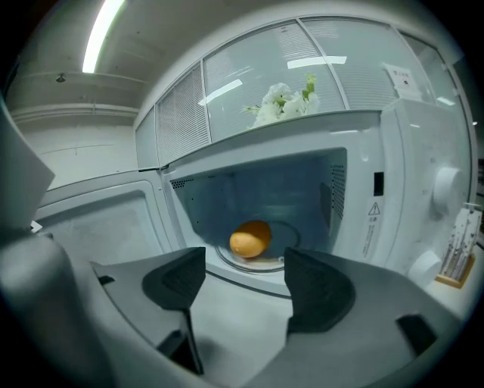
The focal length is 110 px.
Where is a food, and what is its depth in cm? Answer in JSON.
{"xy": [251, 239], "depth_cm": 18.4}
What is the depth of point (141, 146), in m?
1.71
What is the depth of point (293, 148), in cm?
9.9
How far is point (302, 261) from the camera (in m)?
0.06
